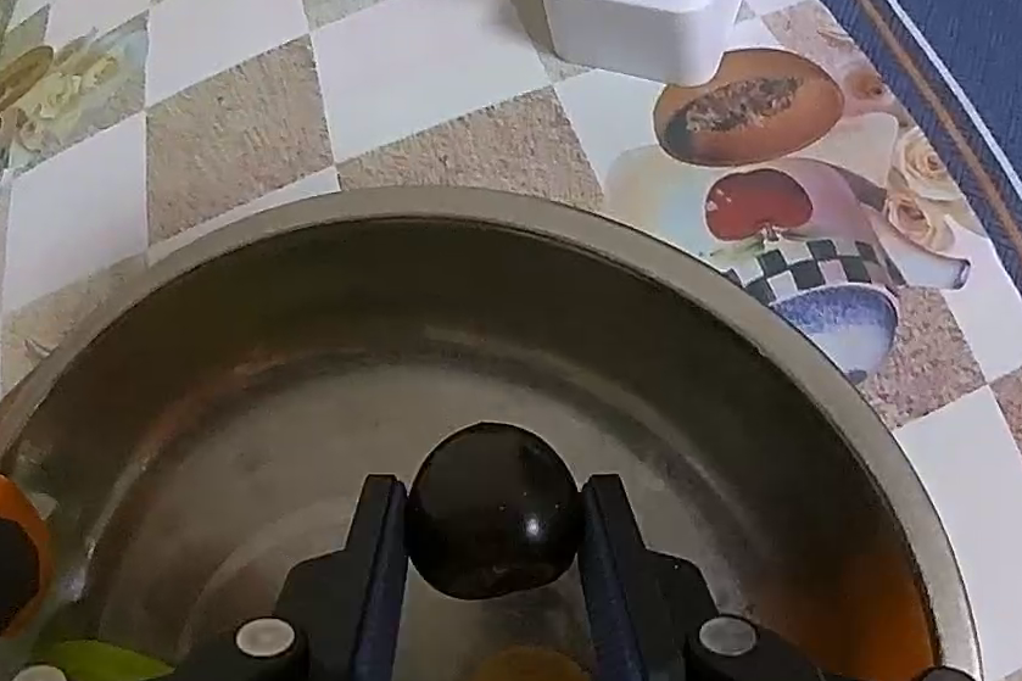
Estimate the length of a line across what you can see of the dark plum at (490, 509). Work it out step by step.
Actual size ≈ 2.8 cm
Edge pixels: (473, 424), (508, 595)
Size in the image = √((508 − 473)² + (595 − 424)²) = 175 px
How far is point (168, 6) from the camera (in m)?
0.264
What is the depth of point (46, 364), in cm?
16.5
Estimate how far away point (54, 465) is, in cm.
16.5
